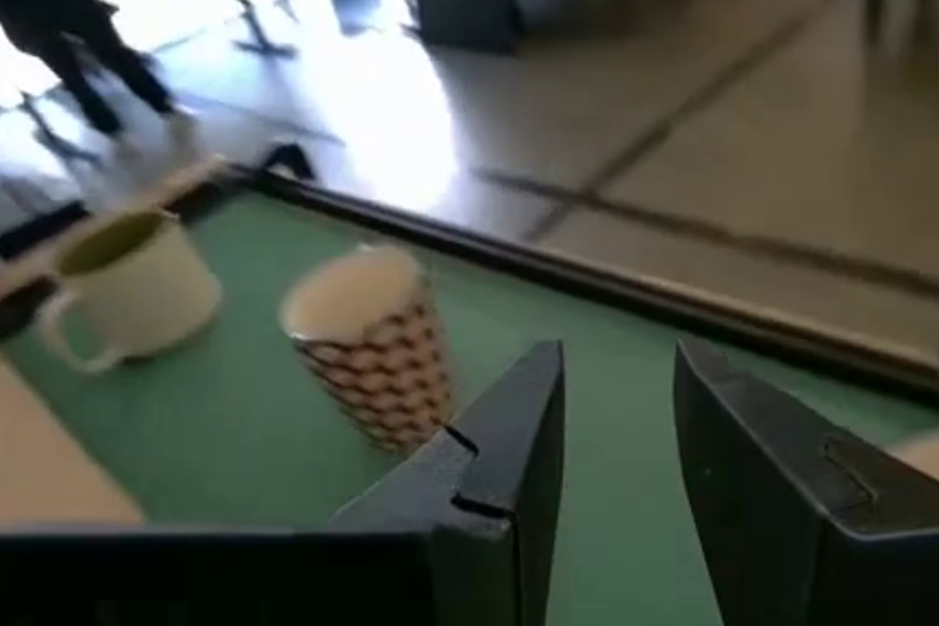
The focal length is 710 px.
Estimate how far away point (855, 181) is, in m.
2.022
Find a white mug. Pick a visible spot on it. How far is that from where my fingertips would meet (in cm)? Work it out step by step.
Where the fingertips would meet: pixel (638, 382), depth ≈ 10.9 cm
White mug: pixel (140, 283), depth ≈ 52.3 cm
Ahead = object depth - fingertip depth = 52.3 - 10.9 = 41.4 cm
Right of the fingertips ≈ -33.1 cm
Down from the fingertips ≈ -0.3 cm
Distance = √(ahead² + right² + down²) = √(41.4² + (-33.1)² + (-0.3)²) = 53.0 cm
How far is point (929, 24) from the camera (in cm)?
277.3
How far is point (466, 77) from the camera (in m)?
2.926
